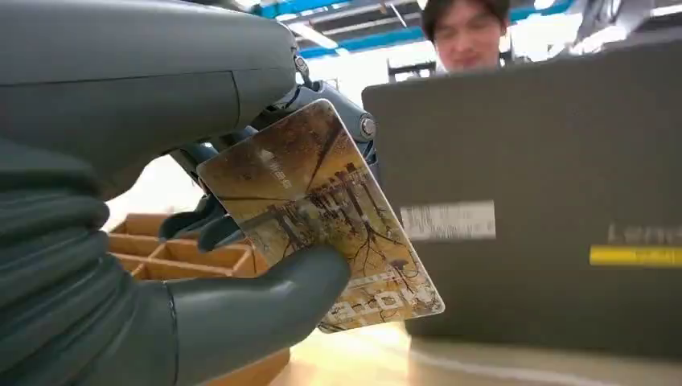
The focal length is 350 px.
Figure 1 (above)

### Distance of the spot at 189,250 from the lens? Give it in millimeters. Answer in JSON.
{"result_mm": 366}

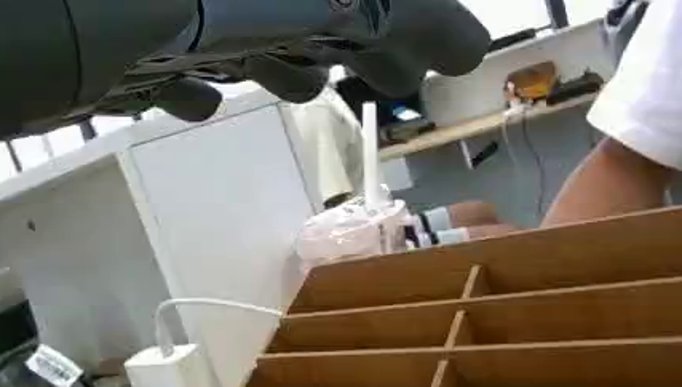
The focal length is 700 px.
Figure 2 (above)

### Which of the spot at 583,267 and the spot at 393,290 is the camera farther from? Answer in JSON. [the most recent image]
{"result": "spot at 393,290"}

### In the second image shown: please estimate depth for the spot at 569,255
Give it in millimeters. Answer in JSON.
{"result_mm": 296}

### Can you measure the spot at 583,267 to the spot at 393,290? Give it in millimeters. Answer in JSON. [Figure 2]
{"result_mm": 90}

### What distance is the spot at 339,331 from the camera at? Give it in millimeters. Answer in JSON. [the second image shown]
{"result_mm": 328}

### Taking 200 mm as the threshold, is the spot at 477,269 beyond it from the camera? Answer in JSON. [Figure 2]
{"result": true}

